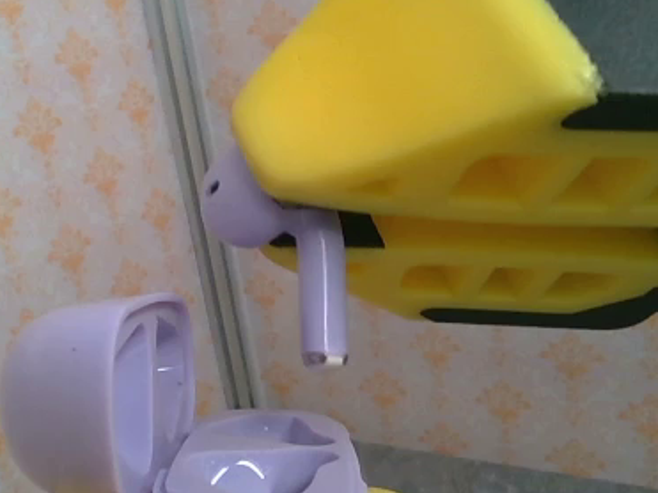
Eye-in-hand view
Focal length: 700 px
depth from camera for the lilac earbud at (x=305, y=291)
Use cm. Roughly is fine. Format: JSON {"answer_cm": 9}
Estimate how far from the lens the spot at (x=6, y=321) is. Use cm. Roughly is fine. Format: JSON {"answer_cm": 61}
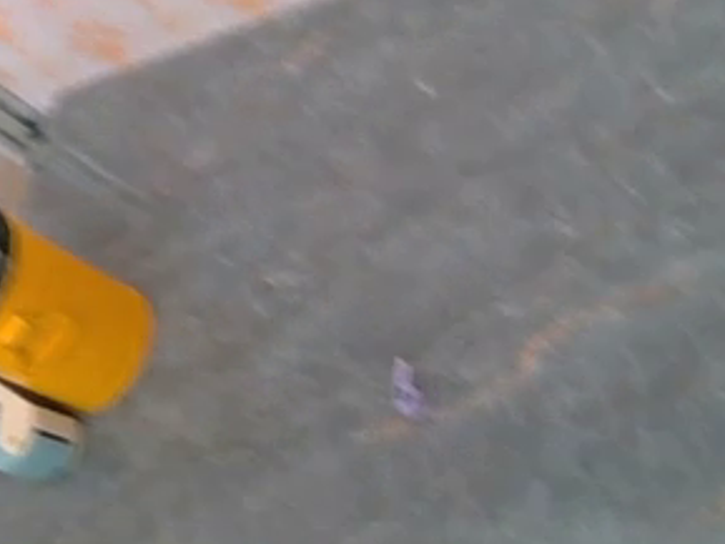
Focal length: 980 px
depth from camera for the spot at (x=663, y=317)
Use cm. Roughly is fine. Format: JSON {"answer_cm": 45}
Estimate how far from the lens the spot at (x=550, y=129) is. Use cm. Roughly is fine. Format: JSON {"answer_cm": 53}
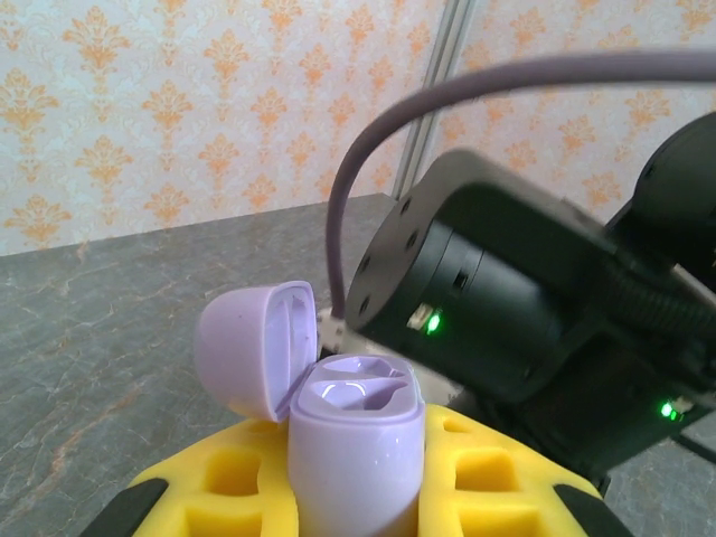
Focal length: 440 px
depth from camera for the spot at (x=261, y=159)
Use cm. Roughly is fine. Format: JSON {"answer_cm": 64}
Estimate how far from the lens the case at (x=354, y=476) is. Use cm. Roughly is fine. Format: JSON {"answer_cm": 6}
